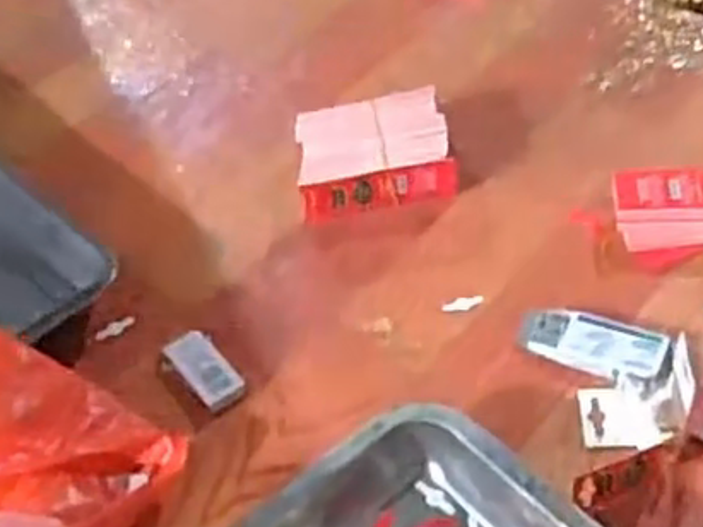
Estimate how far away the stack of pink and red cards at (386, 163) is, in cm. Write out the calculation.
Edge pixels: (298, 171), (449, 140)
True size ≈ 12.8 cm
Size in the image = √((449 - 298)² + (171 - 140)²) = 154 px
Focal length ≈ 1070 px
Distance from the camera = focal length × true size / size in the image = 1070 × 12.8 / 154 = 88.9 cm
